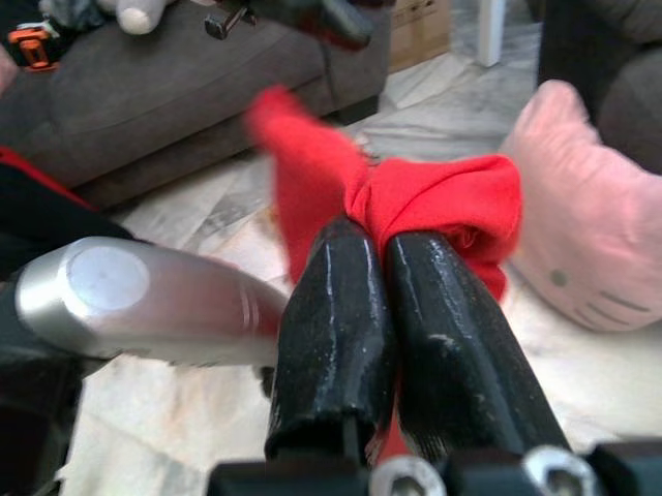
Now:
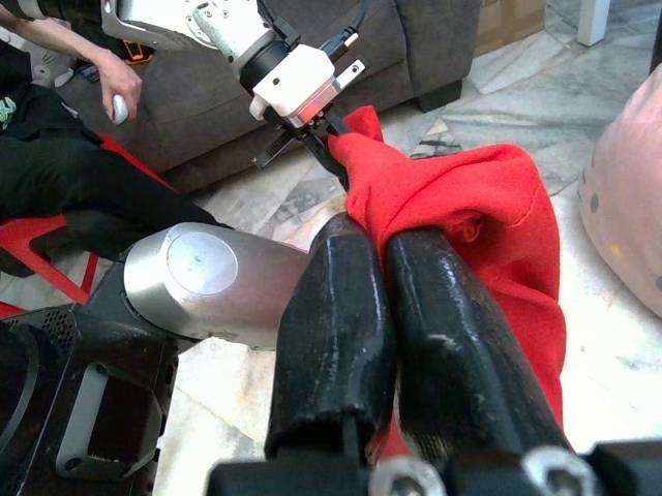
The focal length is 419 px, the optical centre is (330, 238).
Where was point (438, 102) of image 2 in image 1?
[357, 116]
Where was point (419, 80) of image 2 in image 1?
[339, 94]
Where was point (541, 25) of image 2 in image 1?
[447, 47]
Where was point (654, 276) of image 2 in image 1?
[548, 271]
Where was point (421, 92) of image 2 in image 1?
[341, 106]
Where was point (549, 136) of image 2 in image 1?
[458, 148]
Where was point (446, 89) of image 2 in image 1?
[364, 103]
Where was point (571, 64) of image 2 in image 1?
[474, 83]
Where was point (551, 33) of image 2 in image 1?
[456, 55]
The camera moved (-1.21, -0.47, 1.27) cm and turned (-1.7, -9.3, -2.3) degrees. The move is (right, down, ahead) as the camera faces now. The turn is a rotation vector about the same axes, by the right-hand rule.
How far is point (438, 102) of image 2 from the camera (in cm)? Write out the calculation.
Match in image 1: (357, 116)
Lens distortion: small
Without the rotation = (357, 116) rotated by (1.7, 9.3, 2.3) degrees = (433, 102)
Shift in x = 433 - 438 = -5 px, too small to triangulate
Depth by eye: about 119.3 cm
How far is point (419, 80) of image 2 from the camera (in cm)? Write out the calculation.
Match in image 1: (339, 94)
Lens distortion: small
Without the rotation = (339, 94) rotated by (1.7, 9.3, 2.3) degrees = (415, 79)
Shift in x = 415 - 419 = -4 px, too small to triangulate
Depth by eye: about 110.7 cm
